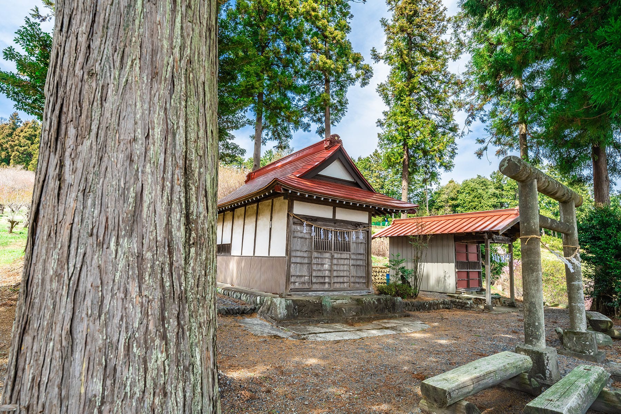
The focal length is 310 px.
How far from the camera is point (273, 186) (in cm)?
723

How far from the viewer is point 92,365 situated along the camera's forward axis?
1.23 m

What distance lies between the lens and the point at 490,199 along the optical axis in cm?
2495

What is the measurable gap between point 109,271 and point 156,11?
126 cm

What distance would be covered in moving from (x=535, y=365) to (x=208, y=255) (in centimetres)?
425

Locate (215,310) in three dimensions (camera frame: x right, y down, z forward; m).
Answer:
(-0.48, 0.52, 1.57)

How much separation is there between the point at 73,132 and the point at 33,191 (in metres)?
0.33

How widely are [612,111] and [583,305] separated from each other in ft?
11.7

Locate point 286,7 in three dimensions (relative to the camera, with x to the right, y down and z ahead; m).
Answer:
(-1.19, -9.87, 15.45)

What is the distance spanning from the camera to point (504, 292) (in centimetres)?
1612

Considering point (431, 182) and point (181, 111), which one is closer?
point (181, 111)

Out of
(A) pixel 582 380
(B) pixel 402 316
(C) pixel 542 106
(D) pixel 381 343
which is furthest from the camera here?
(B) pixel 402 316

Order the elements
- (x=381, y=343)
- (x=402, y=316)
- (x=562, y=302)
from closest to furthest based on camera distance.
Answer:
1. (x=381, y=343)
2. (x=402, y=316)
3. (x=562, y=302)

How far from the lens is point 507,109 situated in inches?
483

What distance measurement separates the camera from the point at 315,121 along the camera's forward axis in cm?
1820

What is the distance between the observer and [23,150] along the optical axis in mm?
25906

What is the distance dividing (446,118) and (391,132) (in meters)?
3.27

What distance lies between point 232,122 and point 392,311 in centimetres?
802

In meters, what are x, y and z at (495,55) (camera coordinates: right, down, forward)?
(4.59, -3.76, 7.73)

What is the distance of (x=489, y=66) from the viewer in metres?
8.74

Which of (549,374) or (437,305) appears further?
(437,305)

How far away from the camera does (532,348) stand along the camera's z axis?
12.7 feet

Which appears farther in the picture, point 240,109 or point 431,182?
point 431,182
